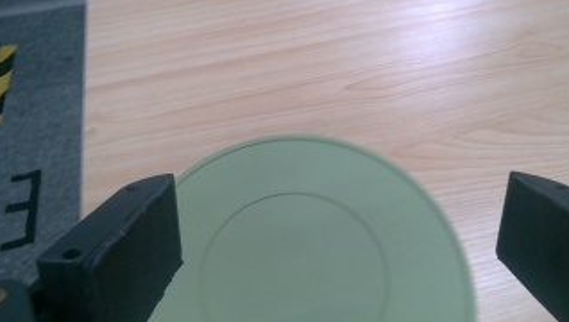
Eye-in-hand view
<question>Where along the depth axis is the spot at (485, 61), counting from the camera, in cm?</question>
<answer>25.4 centimetres or so.</answer>
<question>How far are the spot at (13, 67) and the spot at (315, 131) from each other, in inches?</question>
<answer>Roughly 49.8 inches in a straight line.</answer>
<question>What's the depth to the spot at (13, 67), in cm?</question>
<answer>Maybe 115.9 centimetres.</answer>
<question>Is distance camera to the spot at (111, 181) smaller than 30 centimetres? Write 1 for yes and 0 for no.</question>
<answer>1</answer>
